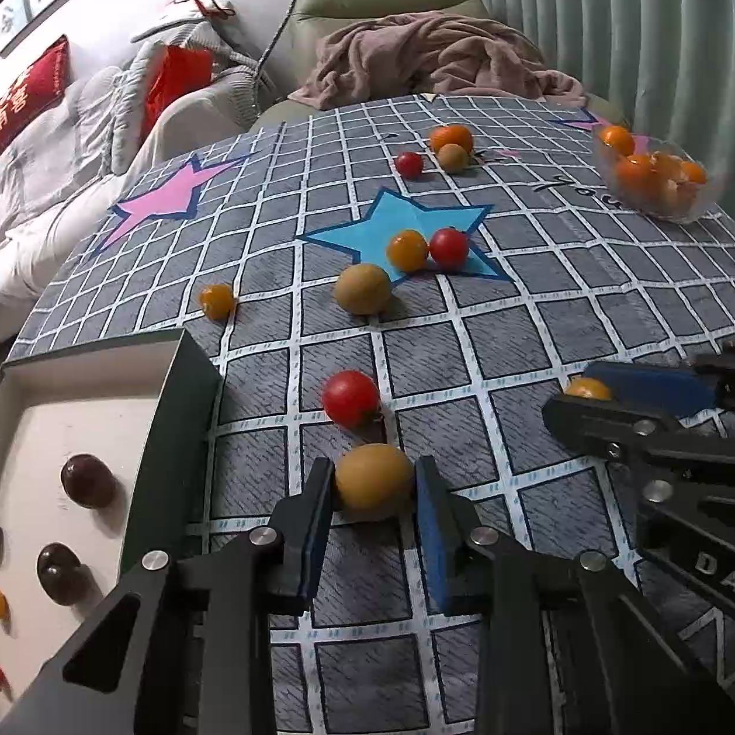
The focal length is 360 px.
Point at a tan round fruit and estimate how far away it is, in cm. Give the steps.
Position in the image: (363, 287)
Endpoints: (333, 289), (390, 289)
Span in pixels = 390 - 333 = 57 px
True span ≈ 2.7 cm
Depth = focal length * true span / span in pixels = 360 * 2.7 / 57 = 17.1 cm
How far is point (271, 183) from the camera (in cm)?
29.3
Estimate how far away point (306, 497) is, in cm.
9.6
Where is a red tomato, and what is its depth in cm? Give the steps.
Position in the image: (349, 393)
Endpoints: (338, 372), (363, 423)
Span in pixels = sqrt((363 - 338)^2 + (423 - 372)^2) = 57 px
True span ≈ 2.1 cm
Depth = focal length * true span / span in pixels = 360 * 2.1 / 57 = 13.3 cm
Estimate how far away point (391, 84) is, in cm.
66.0
